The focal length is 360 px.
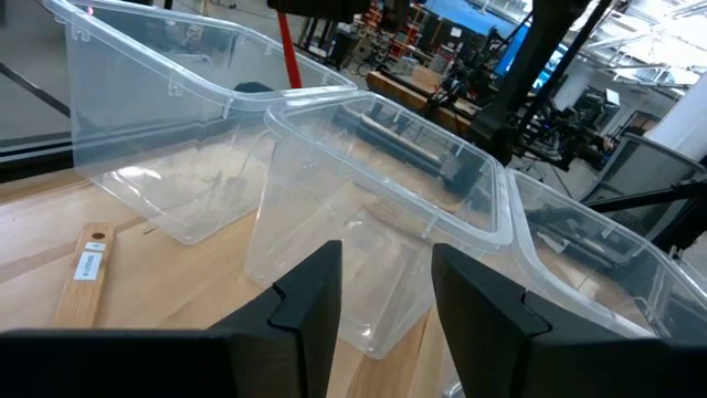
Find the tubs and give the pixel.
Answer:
[386,293]

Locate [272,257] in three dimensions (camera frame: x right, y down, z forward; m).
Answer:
(-0.067, 0.044, 0.284)

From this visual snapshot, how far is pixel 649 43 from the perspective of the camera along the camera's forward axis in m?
3.937

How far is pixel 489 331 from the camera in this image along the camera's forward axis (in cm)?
7.1

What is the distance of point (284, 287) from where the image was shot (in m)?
0.074

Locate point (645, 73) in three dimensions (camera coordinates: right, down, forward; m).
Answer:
(3.209, -1.420, 3.926)

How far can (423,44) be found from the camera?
3.667 metres

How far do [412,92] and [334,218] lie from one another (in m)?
2.470

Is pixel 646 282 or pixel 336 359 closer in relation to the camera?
pixel 336 359

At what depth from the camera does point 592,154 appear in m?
2.830

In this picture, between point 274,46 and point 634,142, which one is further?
point 634,142

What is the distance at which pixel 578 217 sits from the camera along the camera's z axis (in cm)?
40.6

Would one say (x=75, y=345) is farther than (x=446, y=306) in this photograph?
No

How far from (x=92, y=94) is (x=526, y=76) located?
2.131 feet

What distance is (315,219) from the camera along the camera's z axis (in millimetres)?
247

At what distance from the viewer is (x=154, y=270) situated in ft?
0.943

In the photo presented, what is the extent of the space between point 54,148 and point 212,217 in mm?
167

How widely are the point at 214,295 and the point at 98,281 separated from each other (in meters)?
0.080
